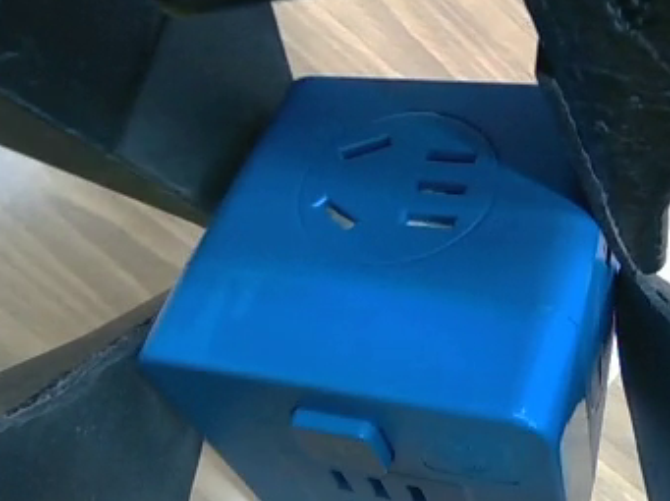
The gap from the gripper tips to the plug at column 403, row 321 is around 5 centimetres.
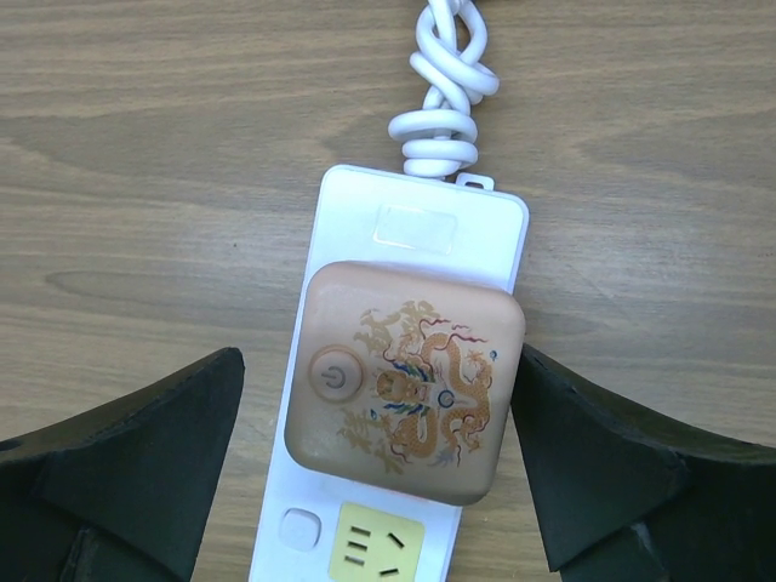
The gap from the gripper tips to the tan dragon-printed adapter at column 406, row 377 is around 3 centimetres.
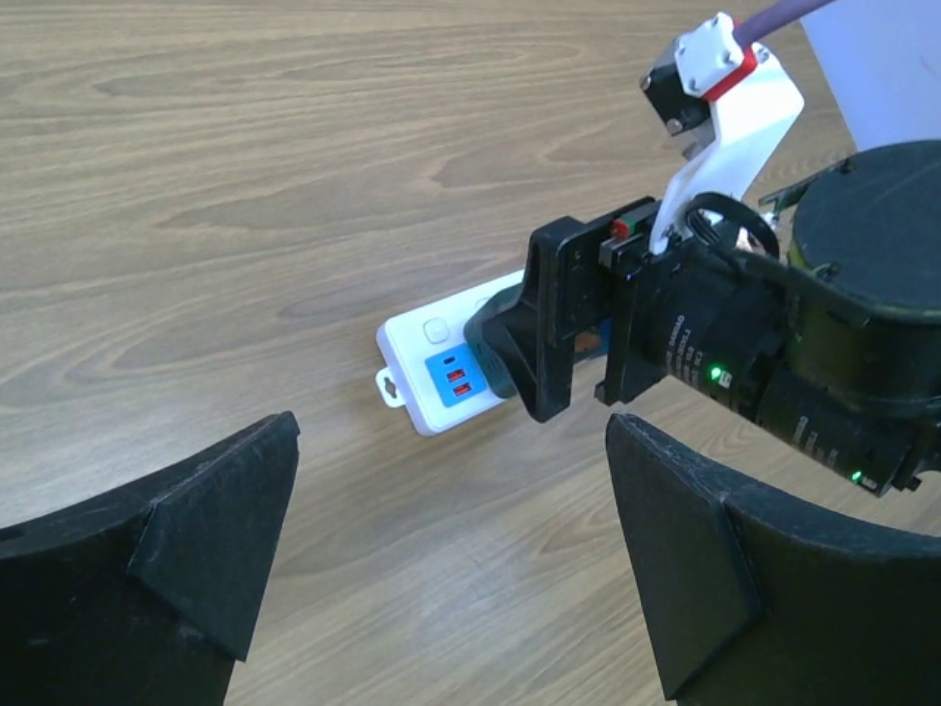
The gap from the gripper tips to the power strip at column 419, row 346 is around 22 centimetres.
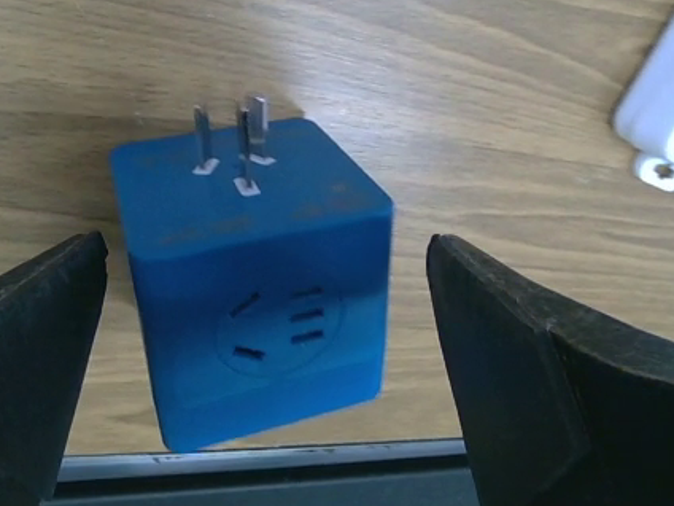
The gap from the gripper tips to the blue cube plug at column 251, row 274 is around 2 centimetres.
